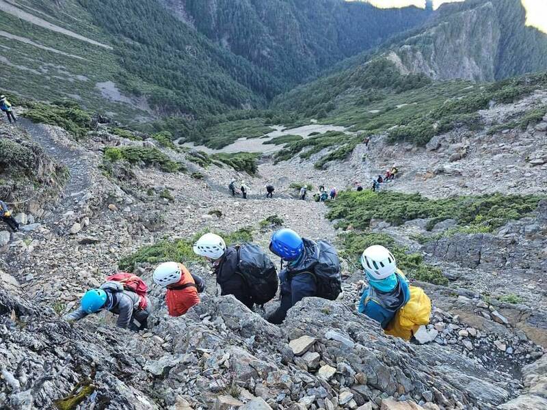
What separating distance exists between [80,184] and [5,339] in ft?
46.1

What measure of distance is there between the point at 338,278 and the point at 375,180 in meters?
22.6

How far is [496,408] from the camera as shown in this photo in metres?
3.81

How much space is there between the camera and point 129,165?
20.0m

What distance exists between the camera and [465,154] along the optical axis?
24.8 metres

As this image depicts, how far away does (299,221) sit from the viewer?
19047 millimetres

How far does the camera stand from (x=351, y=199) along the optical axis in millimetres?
23047

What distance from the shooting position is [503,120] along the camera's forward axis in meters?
26.0

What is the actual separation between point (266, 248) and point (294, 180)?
24.1 metres

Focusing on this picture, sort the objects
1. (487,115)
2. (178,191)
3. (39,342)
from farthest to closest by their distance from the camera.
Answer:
(487,115) → (178,191) → (39,342)

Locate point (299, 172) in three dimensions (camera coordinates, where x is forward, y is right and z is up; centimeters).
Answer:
(3966, 333, 410)

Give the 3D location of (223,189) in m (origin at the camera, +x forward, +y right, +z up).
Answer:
(25.20, -4.03, 1.24)

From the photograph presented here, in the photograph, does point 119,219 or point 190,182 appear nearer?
point 119,219

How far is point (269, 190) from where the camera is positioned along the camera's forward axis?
2495 cm

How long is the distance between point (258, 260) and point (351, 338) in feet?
6.50

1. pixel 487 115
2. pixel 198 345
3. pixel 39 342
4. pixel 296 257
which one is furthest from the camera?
pixel 487 115

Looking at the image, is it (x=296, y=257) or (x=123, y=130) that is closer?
(x=296, y=257)

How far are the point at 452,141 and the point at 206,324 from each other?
2932 cm

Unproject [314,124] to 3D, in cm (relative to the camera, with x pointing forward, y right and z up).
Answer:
(7550, 978, 1949)

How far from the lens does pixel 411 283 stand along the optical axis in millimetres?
8914

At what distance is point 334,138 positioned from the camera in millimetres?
48094

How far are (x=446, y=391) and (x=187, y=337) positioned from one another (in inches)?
134

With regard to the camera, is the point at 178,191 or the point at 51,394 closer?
the point at 51,394
